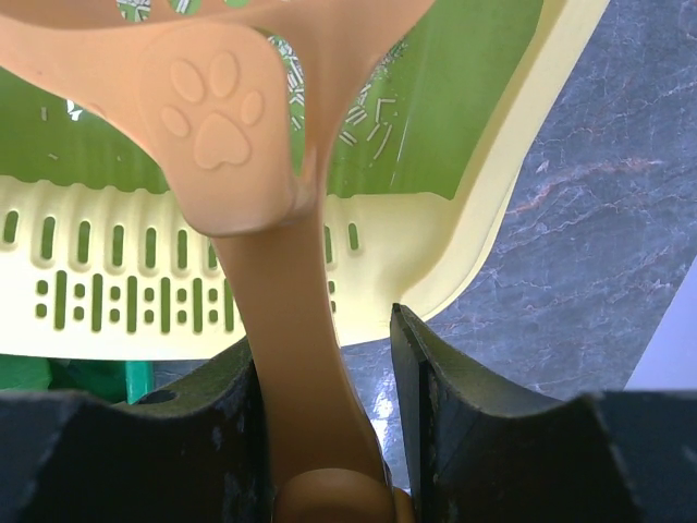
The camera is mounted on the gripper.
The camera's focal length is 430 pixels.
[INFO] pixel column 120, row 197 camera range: 0.169 m
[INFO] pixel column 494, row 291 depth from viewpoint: 0.330 m
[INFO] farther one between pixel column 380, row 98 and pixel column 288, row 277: Pixel column 380, row 98
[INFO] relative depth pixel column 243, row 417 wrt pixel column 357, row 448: -0.027 m
